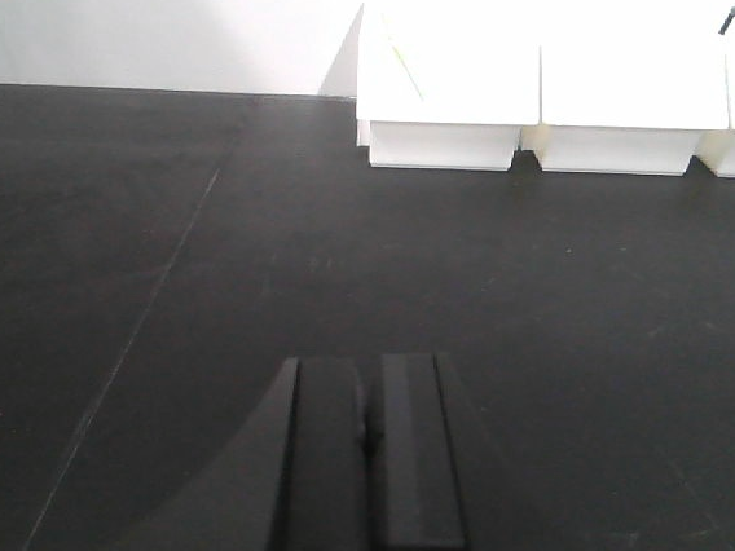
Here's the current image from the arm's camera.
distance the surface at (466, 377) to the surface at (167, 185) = 317 millimeters
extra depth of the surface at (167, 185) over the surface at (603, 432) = 215 millimeters
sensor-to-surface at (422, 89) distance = 600 millimeters
